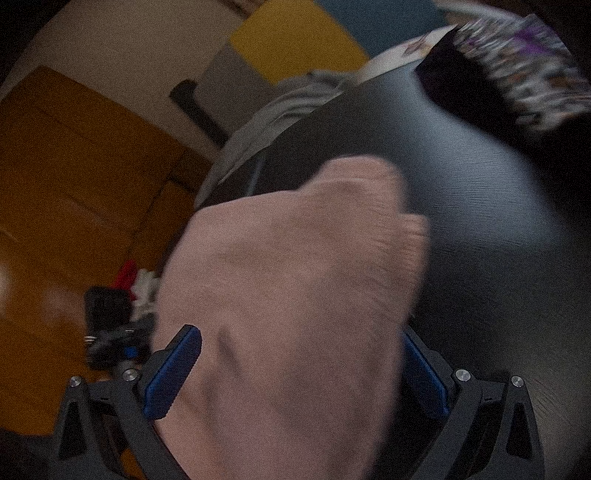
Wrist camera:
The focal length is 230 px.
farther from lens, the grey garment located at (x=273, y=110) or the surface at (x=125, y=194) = surface at (x=125, y=194)
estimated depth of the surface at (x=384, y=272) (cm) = 10.5
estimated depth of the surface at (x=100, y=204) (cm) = 95.4
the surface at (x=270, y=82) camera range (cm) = 74.0
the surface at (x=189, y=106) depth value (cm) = 97.7
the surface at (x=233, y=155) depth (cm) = 79.1
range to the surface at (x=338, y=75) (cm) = 58.0
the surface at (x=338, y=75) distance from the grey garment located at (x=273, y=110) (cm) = 26.1
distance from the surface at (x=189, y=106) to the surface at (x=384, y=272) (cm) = 136.3
